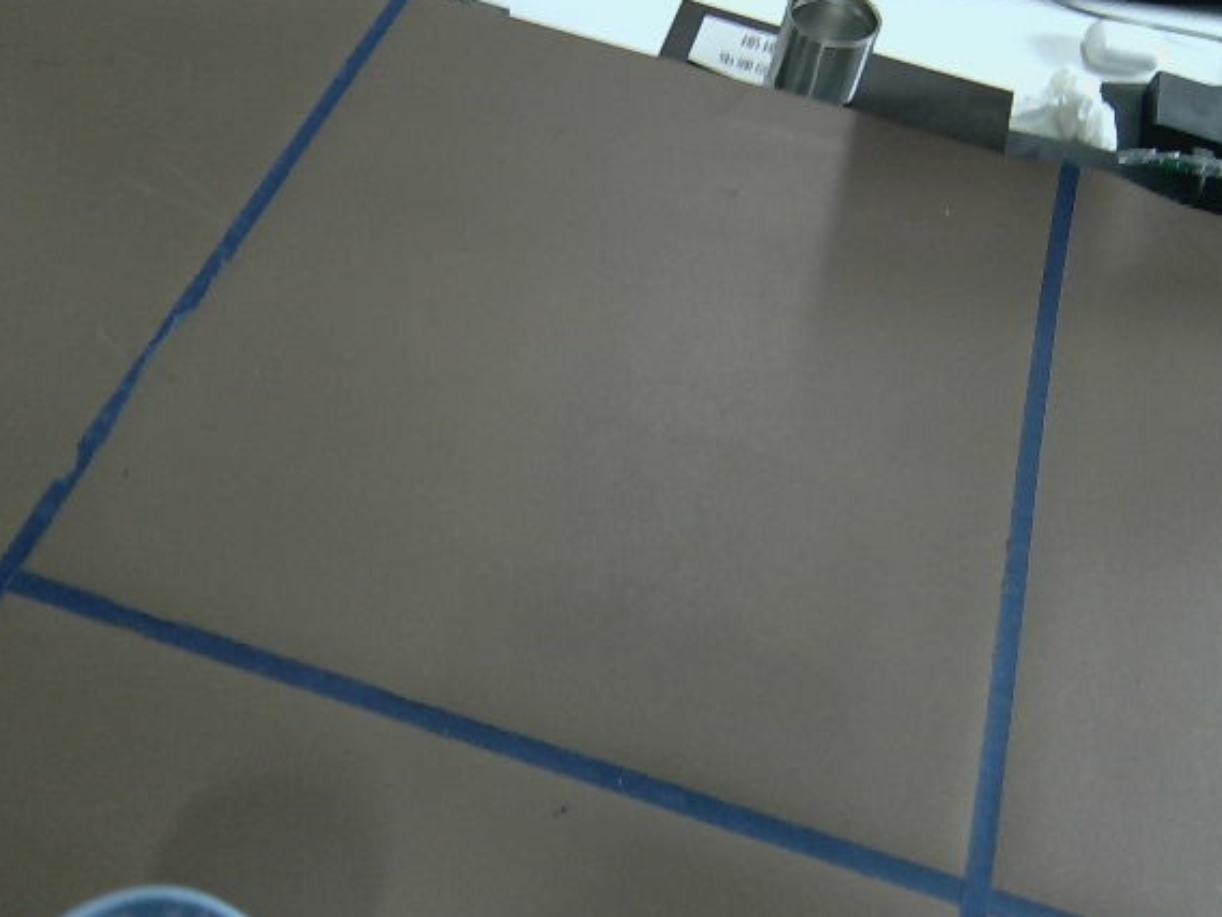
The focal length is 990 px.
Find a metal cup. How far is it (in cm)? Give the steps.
Location: (829, 31)
Edge pixels: (779, 30), (868, 55)
Span in the image = √((868 - 779)² + (55 - 30)²) = 92 px
Actual span ≈ 5.4 cm
Depth = focal length · actual span / span in the image = 990 · 5.4 / 92 = 58.1 cm
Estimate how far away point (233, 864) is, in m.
0.352
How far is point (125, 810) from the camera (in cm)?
35.7
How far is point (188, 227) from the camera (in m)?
0.486
